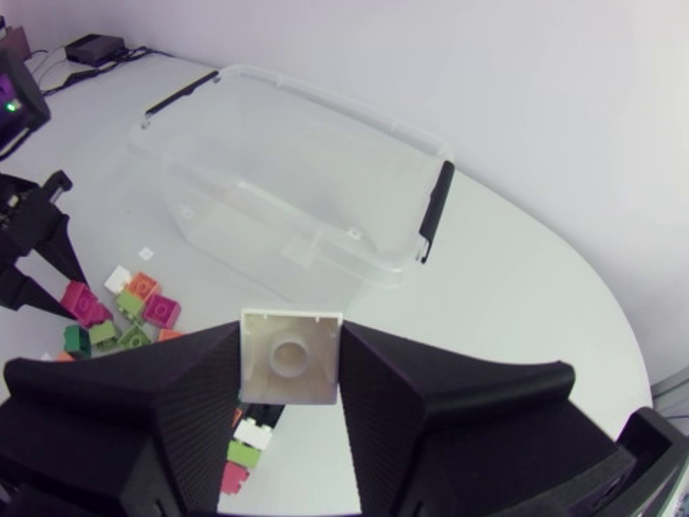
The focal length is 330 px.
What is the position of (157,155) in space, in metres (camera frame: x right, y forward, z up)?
(-0.152, 0.227, 0.085)

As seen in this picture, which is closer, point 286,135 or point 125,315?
point 125,315

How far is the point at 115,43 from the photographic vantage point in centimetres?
61.7

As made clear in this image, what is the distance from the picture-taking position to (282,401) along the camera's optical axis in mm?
94

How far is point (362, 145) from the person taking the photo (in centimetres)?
35.0

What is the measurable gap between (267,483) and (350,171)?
0.356 metres

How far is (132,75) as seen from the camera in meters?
0.596

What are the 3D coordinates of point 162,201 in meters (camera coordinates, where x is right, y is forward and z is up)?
(-0.259, 0.412, 0.081)

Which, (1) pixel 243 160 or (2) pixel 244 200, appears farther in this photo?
(1) pixel 243 160

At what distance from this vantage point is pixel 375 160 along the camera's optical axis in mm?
356

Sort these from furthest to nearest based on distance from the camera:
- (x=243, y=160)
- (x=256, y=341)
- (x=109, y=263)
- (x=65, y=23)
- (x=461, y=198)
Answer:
(x=65, y=23) > (x=461, y=198) > (x=243, y=160) > (x=109, y=263) > (x=256, y=341)

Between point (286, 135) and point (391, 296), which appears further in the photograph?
point (391, 296)

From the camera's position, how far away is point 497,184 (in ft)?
1.917

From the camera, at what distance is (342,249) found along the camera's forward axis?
0.216 metres

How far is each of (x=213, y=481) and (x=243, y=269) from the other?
313mm

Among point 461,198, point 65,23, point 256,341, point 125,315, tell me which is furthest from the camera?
point 65,23

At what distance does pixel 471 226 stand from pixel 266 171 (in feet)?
1.104

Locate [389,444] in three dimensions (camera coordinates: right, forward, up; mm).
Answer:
(10, 55, -36)

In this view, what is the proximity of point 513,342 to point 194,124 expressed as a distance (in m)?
0.498

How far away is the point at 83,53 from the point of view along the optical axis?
22.79 inches

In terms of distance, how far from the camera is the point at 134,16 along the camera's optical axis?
59.3 cm

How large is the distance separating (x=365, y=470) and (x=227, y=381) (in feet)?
0.139

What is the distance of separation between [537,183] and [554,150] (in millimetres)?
79
